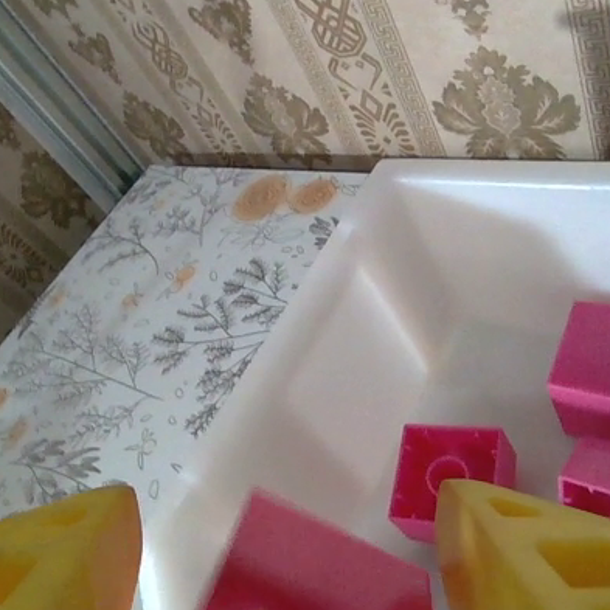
Question: The pink lego at x=609, y=368 within 0.2 metres of the fingers' ends? (Y/N)
Answer: Y

